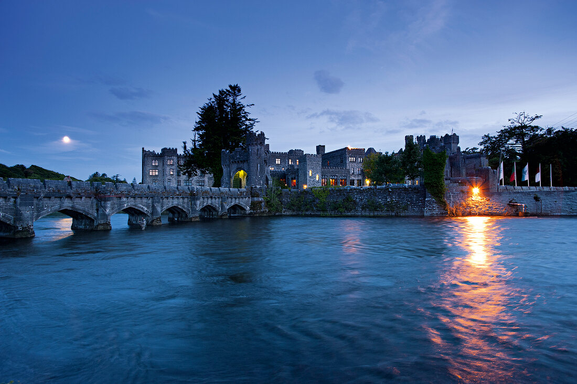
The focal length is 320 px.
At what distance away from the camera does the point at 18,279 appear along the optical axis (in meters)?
10.7

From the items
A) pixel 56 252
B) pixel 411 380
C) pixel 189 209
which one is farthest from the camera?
pixel 189 209

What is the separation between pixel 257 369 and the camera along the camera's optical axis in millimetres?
5156

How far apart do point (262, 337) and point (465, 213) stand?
35.7 m

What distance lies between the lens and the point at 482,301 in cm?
828

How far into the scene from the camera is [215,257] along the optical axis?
14930mm

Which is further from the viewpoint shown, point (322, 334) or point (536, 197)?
point (536, 197)

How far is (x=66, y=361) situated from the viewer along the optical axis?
5.42 meters

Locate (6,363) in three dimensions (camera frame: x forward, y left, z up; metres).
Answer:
(5.33, 4.69, -2.85)

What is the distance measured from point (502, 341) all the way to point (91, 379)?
23.2 ft

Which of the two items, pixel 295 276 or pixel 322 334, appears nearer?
pixel 322 334

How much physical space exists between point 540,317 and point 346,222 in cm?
2675

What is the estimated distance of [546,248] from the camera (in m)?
16.2

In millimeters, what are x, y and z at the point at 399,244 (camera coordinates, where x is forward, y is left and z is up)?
(18156, -6294, -2991)

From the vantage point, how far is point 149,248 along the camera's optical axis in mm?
17234

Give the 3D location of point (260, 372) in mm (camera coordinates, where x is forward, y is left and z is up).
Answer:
(5035, 442, -2843)

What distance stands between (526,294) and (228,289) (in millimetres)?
8456

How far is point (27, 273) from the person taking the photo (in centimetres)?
1153

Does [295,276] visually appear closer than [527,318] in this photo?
No

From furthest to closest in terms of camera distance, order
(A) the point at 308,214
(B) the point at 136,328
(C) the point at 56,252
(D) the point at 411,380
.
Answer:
(A) the point at 308,214 → (C) the point at 56,252 → (B) the point at 136,328 → (D) the point at 411,380

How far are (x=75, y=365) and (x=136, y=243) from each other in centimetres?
1462

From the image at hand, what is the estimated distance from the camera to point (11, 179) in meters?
17.5

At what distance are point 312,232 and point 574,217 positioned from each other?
1168 inches
